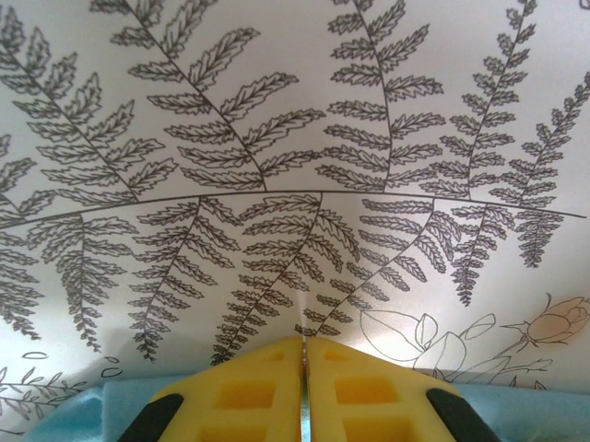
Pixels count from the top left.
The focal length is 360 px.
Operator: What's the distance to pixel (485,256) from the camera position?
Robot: 8.7 centimetres
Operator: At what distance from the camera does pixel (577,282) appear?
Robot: 9.6 centimetres
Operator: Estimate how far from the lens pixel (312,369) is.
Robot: 7.2 centimetres
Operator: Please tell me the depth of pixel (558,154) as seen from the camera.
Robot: 7.7 centimetres
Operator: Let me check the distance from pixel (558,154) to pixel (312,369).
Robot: 7.0 centimetres
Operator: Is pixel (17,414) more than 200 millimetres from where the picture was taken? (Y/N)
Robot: N
